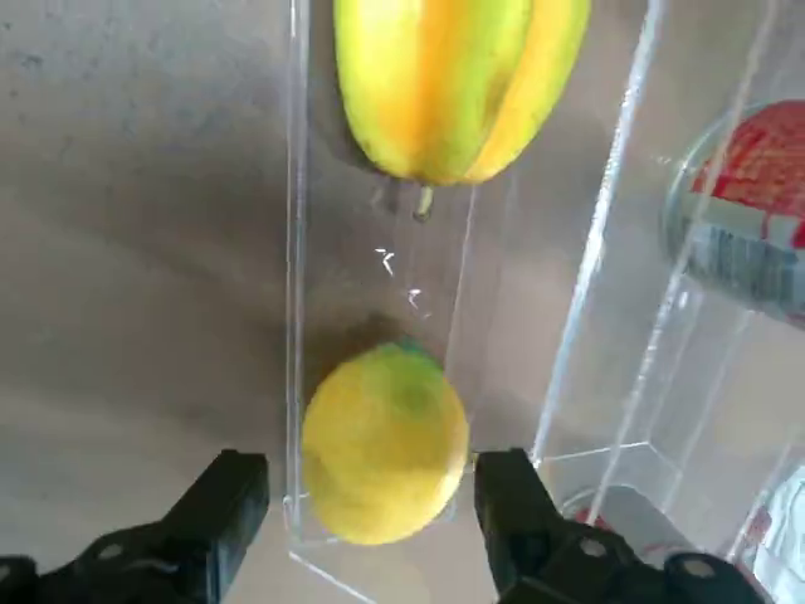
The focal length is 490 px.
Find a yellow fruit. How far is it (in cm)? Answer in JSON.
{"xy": [384, 443], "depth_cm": 15.8}
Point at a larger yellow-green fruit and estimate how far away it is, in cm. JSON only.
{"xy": [459, 76], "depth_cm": 11.8}
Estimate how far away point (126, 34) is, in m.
0.14
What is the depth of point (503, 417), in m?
0.26
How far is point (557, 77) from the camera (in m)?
0.14
